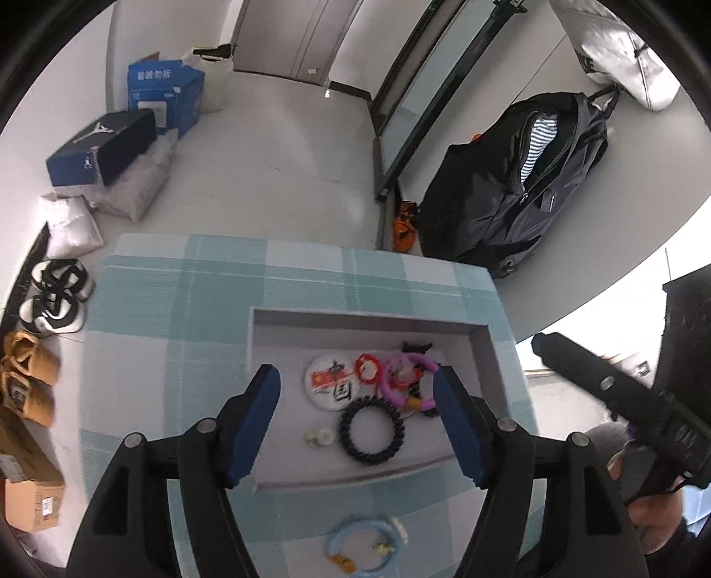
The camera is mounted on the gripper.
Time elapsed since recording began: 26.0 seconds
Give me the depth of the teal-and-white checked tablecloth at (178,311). Approximately 177 millimeters.
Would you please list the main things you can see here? I can see a shallow open box of small accessories, a checked tablecloth, a backpack, shoes, some boxes and bags on the floor, and a gripper.
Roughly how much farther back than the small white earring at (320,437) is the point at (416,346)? Approximately 48 millimeters.
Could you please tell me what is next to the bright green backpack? The backpack is actually black rather than bright green, and there is a small orange item on the floor beside it.
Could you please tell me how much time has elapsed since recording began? The time elapsed since recording began is 26.0 seconds.
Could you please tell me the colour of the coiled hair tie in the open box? The coiled hair tie is black.
